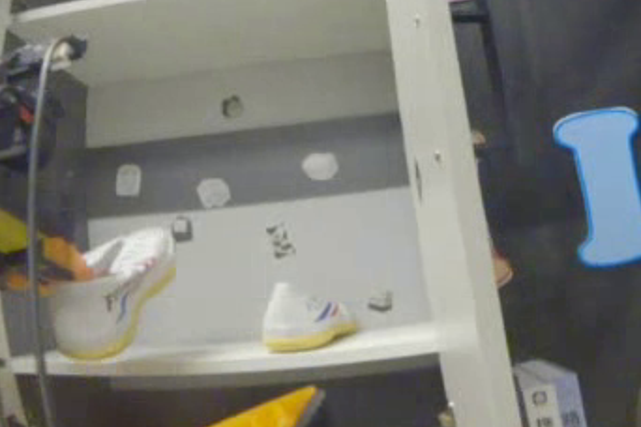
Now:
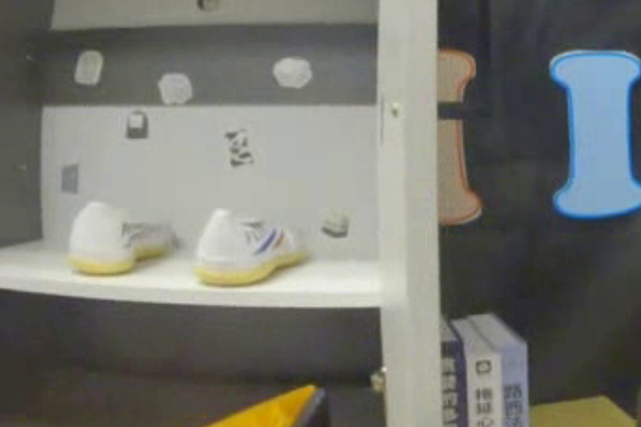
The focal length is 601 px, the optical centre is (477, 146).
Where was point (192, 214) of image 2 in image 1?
[247, 304]
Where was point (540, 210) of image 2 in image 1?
[567, 266]
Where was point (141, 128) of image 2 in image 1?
[186, 231]
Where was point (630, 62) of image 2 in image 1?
[626, 116]
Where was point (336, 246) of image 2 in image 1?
[384, 318]
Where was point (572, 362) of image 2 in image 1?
[625, 402]
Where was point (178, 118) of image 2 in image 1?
[220, 219]
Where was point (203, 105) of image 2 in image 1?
[241, 205]
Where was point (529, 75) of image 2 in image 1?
[535, 143]
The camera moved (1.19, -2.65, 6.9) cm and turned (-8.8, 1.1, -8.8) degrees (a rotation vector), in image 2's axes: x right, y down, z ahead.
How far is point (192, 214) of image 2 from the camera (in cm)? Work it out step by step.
Match in image 1: (247, 304)
Lens distortion: too large to triangulate
Estimated depth ≈ 73.9 cm
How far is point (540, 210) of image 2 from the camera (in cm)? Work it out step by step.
Match in image 1: (567, 266)
Lens distortion: too large to triangulate
Estimated depth ≈ 99.1 cm
